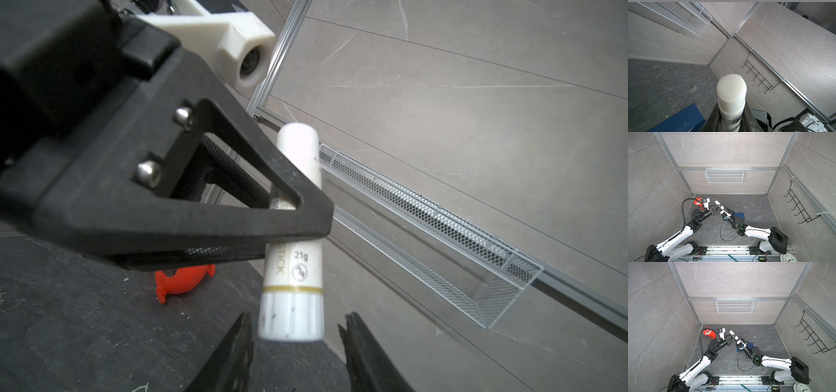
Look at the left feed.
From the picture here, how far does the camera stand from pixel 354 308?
22.96 inches

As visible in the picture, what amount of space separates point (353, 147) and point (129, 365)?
619 mm

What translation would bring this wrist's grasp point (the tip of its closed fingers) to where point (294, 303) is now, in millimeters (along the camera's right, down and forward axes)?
(-1, -14, -13)

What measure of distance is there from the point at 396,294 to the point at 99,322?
1.938 feet

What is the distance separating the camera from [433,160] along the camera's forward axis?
0.525 m

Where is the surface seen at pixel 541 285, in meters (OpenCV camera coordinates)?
(0.472, 0.163, 0.429)

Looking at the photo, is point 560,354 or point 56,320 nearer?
point 56,320

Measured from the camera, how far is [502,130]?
1.539 feet

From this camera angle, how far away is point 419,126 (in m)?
0.545

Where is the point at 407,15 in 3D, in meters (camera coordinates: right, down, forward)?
(0.284, -0.448, 0.581)

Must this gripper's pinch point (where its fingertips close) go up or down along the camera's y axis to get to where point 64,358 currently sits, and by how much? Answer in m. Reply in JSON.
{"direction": "down", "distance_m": 0.154}

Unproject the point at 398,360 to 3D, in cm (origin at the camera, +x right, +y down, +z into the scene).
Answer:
(23.6, 36.9, 52.6)

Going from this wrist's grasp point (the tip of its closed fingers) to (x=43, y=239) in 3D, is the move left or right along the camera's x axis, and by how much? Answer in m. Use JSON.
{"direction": "left", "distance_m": 0.057}

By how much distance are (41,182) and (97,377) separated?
1.318 ft

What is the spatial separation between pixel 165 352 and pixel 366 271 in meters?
0.455

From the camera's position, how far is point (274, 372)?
434 mm

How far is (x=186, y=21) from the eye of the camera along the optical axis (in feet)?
0.326

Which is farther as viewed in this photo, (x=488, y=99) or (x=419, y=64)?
(x=419, y=64)

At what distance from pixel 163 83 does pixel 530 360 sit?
27.31 inches

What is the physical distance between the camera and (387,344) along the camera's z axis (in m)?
0.540

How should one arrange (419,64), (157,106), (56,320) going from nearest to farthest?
(157,106) → (56,320) → (419,64)

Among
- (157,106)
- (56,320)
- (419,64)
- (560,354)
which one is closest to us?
(157,106)

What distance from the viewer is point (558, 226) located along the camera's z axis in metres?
0.424

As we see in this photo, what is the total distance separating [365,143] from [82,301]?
2.173 ft

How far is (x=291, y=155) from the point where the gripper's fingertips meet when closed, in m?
0.071

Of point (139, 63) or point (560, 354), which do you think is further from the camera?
point (560, 354)

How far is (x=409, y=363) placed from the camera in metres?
0.515
